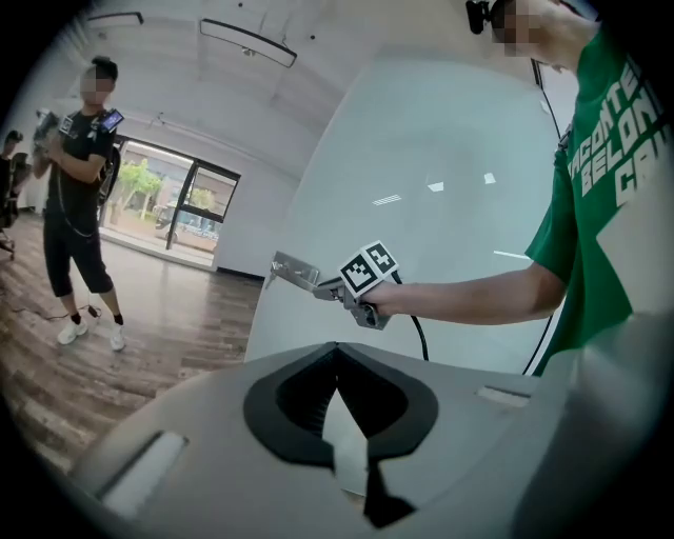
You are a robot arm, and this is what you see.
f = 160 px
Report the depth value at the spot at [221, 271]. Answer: ~237.5cm
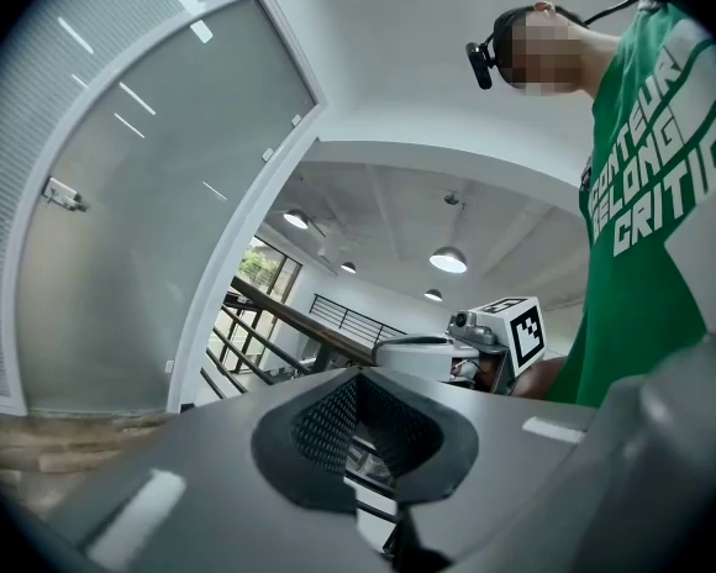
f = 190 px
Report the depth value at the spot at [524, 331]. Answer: ~16.0cm
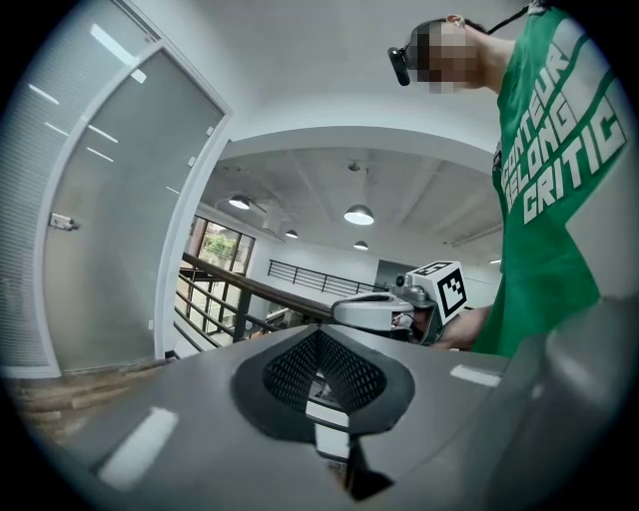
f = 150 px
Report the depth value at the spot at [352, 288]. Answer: ~619.1cm
